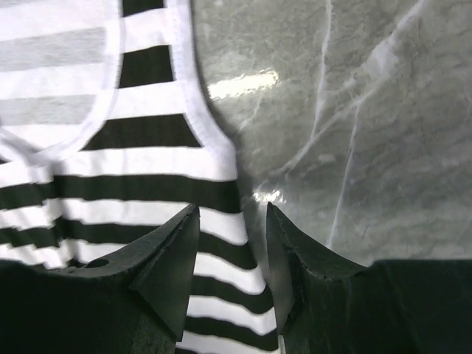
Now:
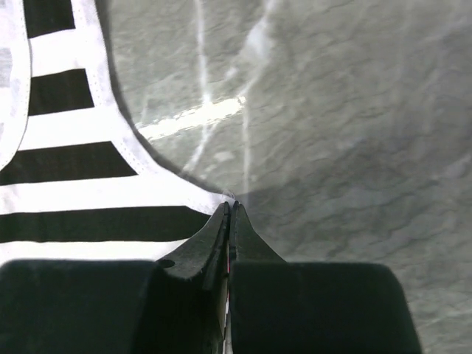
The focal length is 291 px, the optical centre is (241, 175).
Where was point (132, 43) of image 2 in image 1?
[255, 45]
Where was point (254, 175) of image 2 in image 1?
[352, 179]
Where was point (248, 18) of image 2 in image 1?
[377, 33]
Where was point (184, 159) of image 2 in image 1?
[288, 157]
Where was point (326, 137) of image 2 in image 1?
[432, 153]
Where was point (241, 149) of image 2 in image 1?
[345, 154]
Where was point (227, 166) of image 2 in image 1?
[328, 167]
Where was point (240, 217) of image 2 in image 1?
on the gripper
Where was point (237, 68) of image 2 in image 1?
[356, 80]
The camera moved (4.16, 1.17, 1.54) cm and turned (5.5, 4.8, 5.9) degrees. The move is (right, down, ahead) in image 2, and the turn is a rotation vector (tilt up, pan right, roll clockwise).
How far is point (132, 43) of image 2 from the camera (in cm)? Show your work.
Same point in image 1: (255, 45)
Lens distortion: small
Corrected for the turn = (255, 45) rotated by (-5.5, -4.8, -5.9) degrees = (219, 78)
Disparity in x = 219 − 132 = 87 px
Pixels from centre = 219 − 241 = -22 px
Depth = (focal length × move right − pixels from centre × move ahead) ÷ disparity = (291 × 4.16 − (-22) × 1.54) ÷ 87 = (1210.56 − (-33.88)) ÷ 87 = 1244.44 ÷ 87 = 14.3 cm
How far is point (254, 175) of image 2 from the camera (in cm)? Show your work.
Same point in image 1: (352, 179)
Lens distortion: small
Corrected for the turn = (352, 179) rotated by (-5.5, -4.8, -5.9) degrees = (327, 197)
Disparity in x = 327 − 254 = 73 px
Pixels from centre = 327 − 241 = 86 px
Depth = (focal length × move right − pixels from centre × move ahead) ÷ disparity = (291 × 4.16 − 86 × 1.54) ÷ 73 = (1210.56 − 132.44) ÷ 73 = 1078.12 ÷ 73 = 14.8 cm
